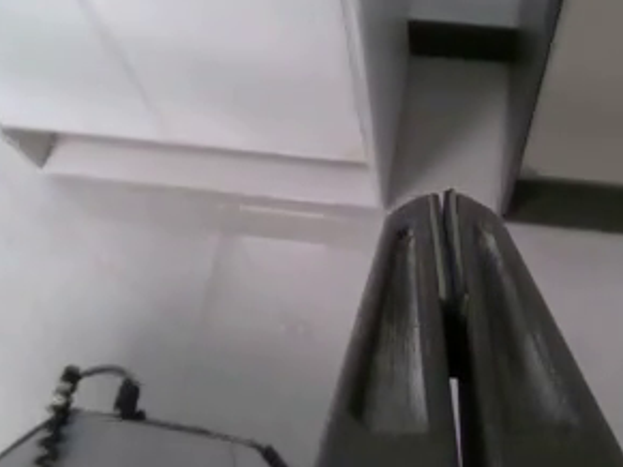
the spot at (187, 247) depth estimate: 99.1 cm.
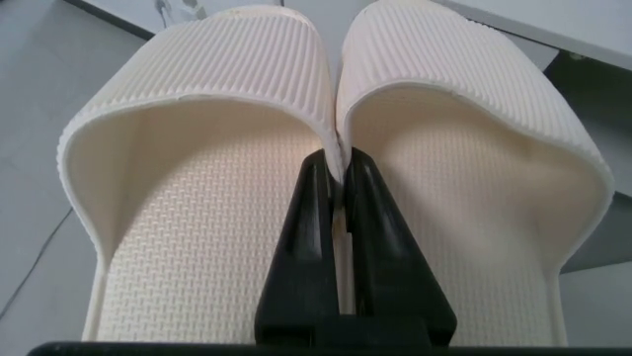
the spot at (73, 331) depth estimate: 85.3 cm.
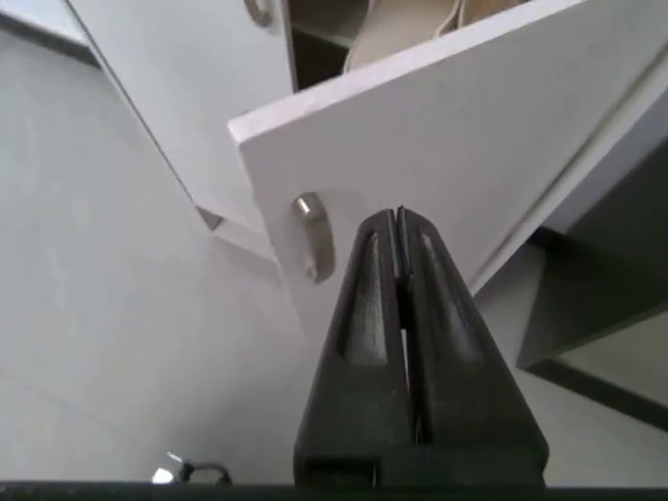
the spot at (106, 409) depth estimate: 90.6 cm.
